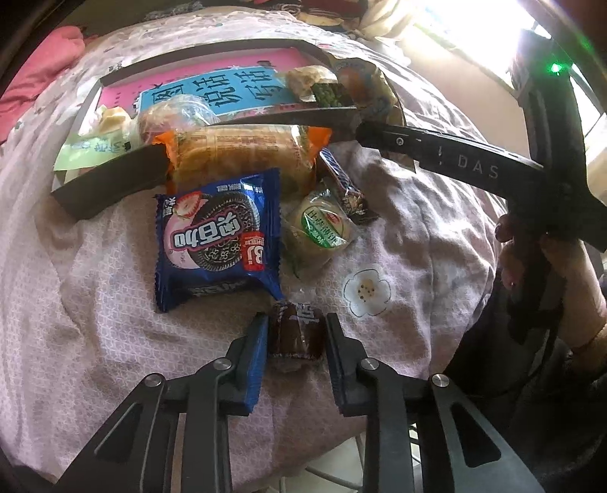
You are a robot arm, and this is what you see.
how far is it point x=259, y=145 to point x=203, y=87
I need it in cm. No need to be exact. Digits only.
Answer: 16
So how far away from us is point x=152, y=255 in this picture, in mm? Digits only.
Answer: 113
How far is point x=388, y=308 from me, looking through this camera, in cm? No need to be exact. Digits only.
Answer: 13
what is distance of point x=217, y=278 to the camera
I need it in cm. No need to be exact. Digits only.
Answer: 10
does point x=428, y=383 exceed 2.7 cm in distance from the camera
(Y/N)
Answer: Y.
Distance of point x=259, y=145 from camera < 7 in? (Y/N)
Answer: Y.
